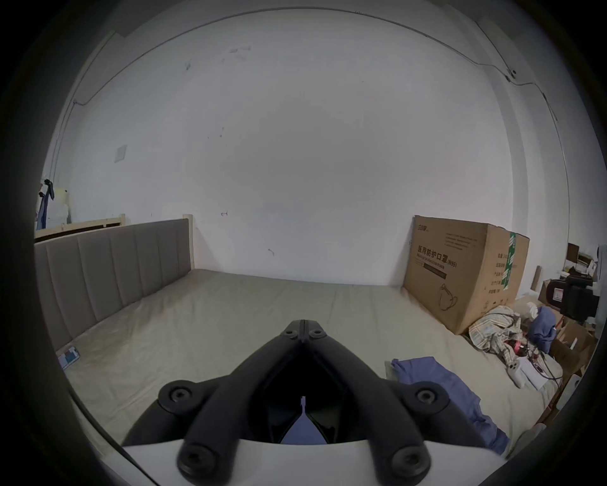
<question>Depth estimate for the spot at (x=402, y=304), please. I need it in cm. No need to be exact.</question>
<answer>about 84 cm</answer>
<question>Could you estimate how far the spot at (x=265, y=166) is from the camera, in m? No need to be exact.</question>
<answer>about 1.03 m</answer>
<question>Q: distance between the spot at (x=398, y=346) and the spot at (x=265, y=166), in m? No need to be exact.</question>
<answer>about 1.15 m</answer>
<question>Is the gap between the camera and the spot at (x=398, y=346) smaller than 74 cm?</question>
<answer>yes</answer>
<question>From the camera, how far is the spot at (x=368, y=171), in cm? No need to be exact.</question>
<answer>about 101 cm</answer>
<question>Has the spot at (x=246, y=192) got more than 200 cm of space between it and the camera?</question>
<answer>no</answer>
